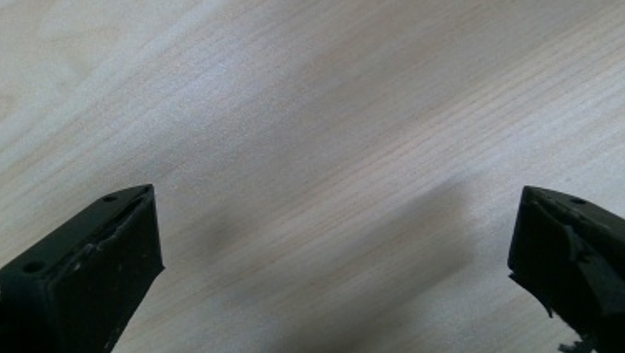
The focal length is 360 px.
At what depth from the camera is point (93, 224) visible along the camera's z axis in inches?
2.67

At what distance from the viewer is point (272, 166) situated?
4.48 inches

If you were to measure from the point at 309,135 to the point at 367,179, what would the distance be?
0.075ft

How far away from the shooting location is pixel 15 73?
0.115 metres

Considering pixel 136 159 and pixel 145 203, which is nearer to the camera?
pixel 145 203

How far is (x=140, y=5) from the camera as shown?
0.377 ft

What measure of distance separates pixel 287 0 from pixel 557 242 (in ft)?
0.322

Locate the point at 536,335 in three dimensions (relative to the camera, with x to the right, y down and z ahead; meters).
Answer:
(0.069, 0.049, 0.112)

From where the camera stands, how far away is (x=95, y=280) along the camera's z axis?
0.209 ft

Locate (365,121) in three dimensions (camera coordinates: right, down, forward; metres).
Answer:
(0.016, -0.017, 0.113)

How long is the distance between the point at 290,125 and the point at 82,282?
2.82 inches

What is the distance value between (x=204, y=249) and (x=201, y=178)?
0.023 m

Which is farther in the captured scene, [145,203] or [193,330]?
[193,330]

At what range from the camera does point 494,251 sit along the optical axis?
113mm

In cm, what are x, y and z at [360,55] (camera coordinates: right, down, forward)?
(1.5, -3.8, 11.3)

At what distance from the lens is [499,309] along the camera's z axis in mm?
113

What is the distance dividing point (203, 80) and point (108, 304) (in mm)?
73

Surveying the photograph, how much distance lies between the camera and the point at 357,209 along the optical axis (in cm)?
11.4

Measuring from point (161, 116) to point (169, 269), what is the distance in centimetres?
4.9

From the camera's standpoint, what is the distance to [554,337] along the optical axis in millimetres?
112

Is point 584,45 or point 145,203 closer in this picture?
point 145,203
